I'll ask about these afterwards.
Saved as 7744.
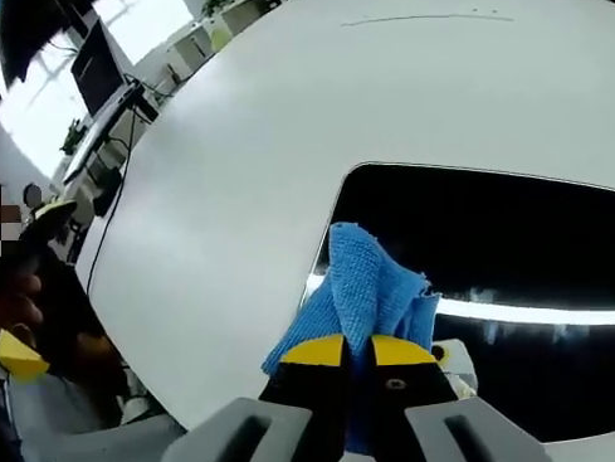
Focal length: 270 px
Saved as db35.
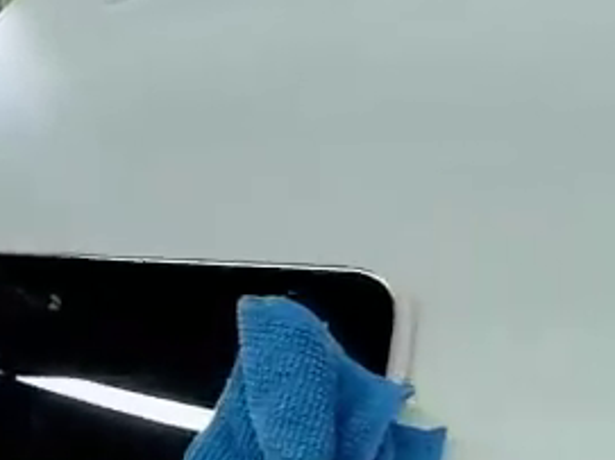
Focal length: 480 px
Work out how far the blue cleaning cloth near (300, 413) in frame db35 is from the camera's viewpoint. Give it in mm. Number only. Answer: 105
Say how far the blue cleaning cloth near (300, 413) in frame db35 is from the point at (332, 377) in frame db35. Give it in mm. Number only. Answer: 13
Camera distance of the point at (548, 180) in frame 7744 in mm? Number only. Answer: 119
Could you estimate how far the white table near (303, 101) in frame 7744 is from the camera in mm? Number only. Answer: 270
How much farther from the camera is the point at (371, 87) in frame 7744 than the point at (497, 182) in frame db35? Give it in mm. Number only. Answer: 57
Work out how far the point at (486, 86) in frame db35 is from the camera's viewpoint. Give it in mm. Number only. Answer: 216
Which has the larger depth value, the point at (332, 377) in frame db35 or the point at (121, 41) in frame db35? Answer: point at (121, 41) in frame db35
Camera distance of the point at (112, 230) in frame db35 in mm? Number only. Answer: 217
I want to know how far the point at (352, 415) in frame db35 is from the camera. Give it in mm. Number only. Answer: 110
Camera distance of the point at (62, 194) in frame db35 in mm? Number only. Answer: 250
